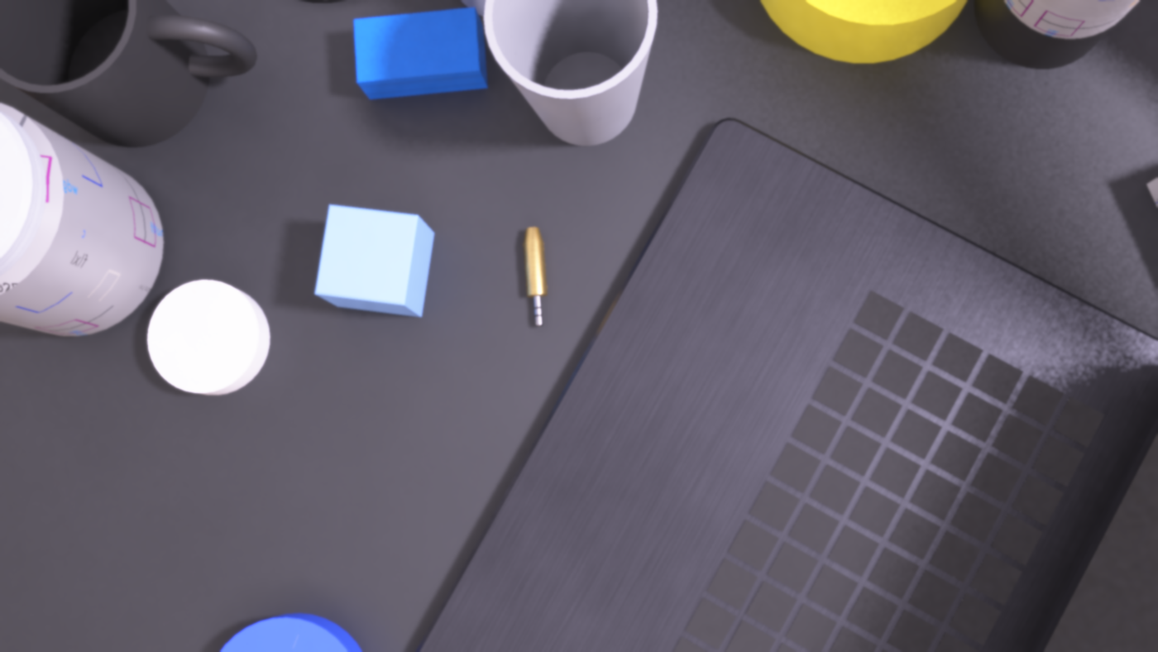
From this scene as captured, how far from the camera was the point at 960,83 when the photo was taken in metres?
0.57

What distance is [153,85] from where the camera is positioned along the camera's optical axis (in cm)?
54.5

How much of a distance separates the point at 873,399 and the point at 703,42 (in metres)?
0.18

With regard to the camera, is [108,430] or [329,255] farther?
[108,430]

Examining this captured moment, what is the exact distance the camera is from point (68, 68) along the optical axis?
0.59 meters

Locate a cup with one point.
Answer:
[575, 59]

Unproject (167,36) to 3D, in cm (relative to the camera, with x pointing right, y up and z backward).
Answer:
(-17.2, 12.1, -52.3)

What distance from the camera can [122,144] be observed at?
0.59 metres

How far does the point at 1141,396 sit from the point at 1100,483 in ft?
0.14

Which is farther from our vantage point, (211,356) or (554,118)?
(211,356)

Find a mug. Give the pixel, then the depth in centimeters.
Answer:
(134, 76), 52.9 centimeters

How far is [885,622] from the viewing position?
52.8 centimetres

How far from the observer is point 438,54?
56.1 cm

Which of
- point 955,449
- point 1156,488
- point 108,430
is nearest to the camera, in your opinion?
point 1156,488

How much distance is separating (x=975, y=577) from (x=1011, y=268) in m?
0.13

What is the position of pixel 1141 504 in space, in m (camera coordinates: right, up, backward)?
(0.227, -0.072, -0.503)

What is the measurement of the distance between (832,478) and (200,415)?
0.29 metres

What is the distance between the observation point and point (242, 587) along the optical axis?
0.56 m

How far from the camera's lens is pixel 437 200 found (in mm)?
579
